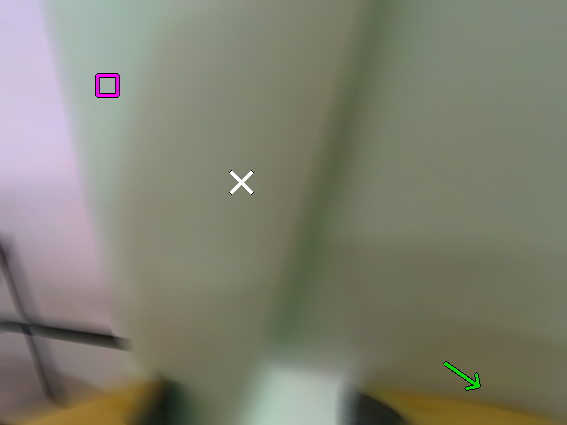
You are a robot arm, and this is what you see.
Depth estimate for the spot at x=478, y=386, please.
approx. 3 in
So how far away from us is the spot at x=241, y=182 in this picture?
approx. 3 in
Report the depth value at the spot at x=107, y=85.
approx. 3 in
